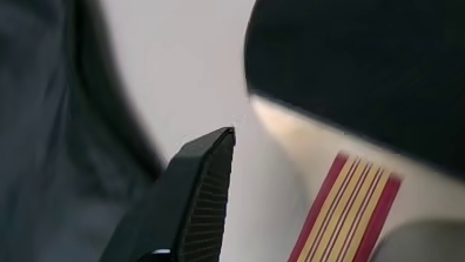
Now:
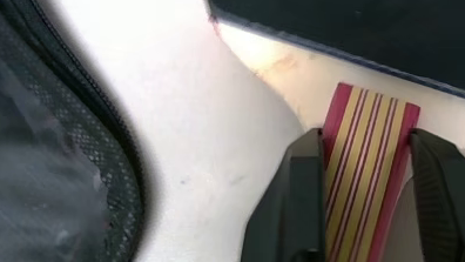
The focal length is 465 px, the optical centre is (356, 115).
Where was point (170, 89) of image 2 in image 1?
hidden
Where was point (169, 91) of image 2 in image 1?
hidden
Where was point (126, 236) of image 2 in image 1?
out of view
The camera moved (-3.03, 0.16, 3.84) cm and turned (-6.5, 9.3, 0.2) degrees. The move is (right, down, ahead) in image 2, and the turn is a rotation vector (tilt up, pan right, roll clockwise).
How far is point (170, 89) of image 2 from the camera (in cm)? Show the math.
Same point in image 1: hidden, so can't triangulate
Estimated depth ≈ 15.9 cm
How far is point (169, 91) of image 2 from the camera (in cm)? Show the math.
Same point in image 1: hidden, so can't triangulate
Estimated depth ≈ 15.9 cm
